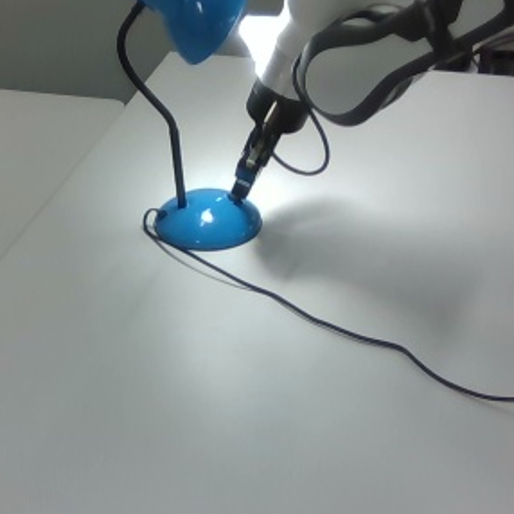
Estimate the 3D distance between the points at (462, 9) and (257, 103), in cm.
31.4
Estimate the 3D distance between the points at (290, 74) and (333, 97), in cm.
13.6
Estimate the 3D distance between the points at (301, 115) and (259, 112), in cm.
4.8
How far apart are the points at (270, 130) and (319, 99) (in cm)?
17.8
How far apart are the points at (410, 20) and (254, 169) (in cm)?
31.0
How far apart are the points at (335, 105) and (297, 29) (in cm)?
13.3
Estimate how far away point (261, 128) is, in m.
1.29
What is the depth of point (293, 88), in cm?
123.3
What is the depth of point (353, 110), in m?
1.10
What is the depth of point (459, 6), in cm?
100.1
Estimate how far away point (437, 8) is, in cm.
101.3
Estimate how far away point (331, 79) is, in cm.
108.9
